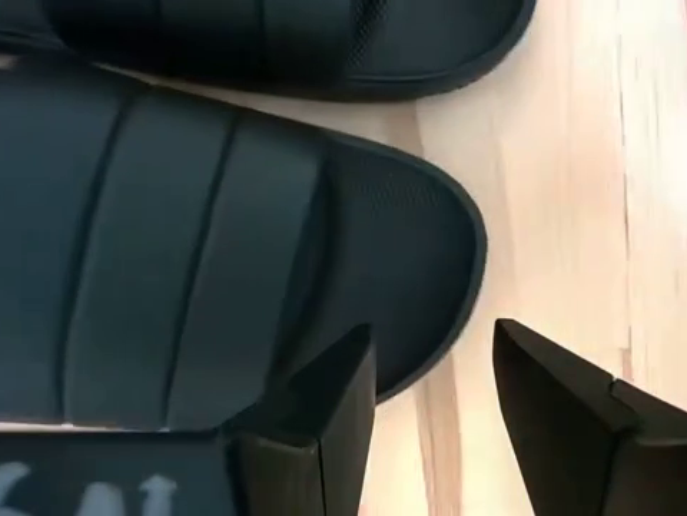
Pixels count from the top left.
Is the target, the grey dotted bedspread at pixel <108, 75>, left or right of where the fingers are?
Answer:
No grey dotted bedspread in view, so I can't say.
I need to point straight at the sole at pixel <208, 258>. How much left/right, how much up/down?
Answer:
Shift it 6.7 centimetres to the left and 0.9 centimetres up.
